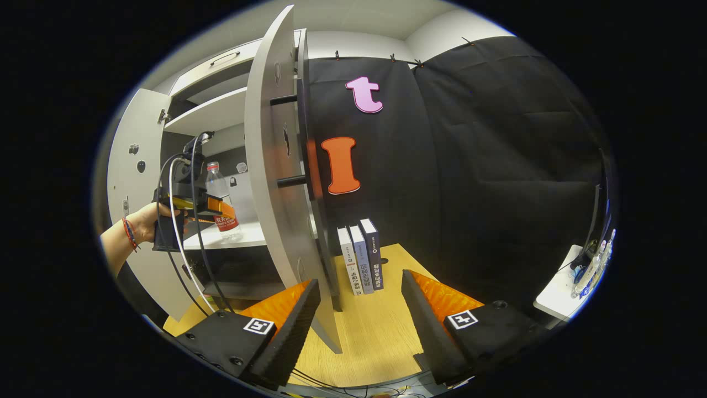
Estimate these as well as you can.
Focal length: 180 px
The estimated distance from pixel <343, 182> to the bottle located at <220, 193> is 58.8cm.
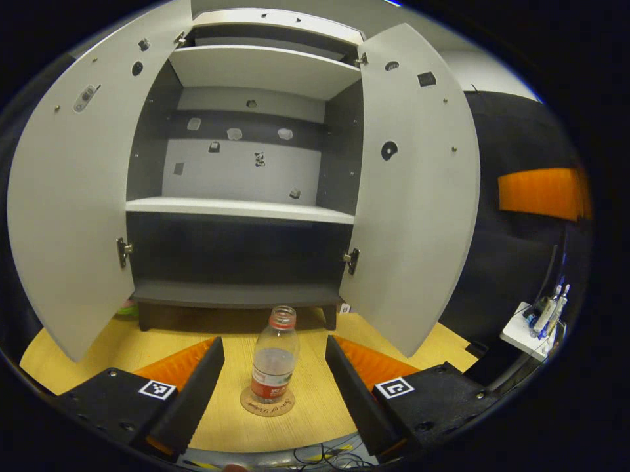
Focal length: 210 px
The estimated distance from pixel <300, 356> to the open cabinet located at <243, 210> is 36.0cm.
